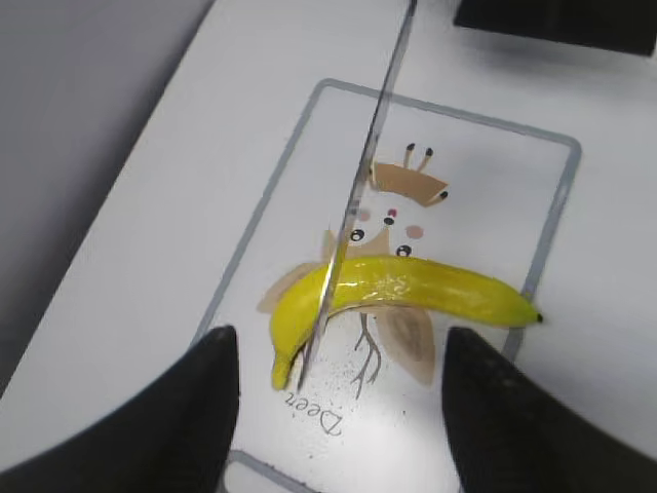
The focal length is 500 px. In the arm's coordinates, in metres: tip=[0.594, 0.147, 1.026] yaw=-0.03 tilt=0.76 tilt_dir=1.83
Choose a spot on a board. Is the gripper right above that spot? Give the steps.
Board: pixel (503, 205)
Spot straight below the gripper: (427, 404)
Error right in the image ≈ 0.063 m
Error up in the image ≈ 0.137 m
Image right, in the arm's axes = (cos(yaw), sin(yaw)) = (cos(-0.03), sin(-0.03)) = (1.000, -0.030)
Image up, in the arm's axes = (-sin(yaw), cos(yaw)) = (0.030, 1.000)
Move = error right · image right + error up · image up = 0.063 · (1.000, -0.030) + 0.137 · (0.030, 1.000) = (0.067, 0.135) m
New position = tip + move = (0.594, 0.147) + (0.067, 0.135) = (0.661, 0.282) m
Length of the move = √(0.067² + 0.135²) = 0.151 m
Lined up (within 0.02 m)? 0.151 ≥ 0.02, so no
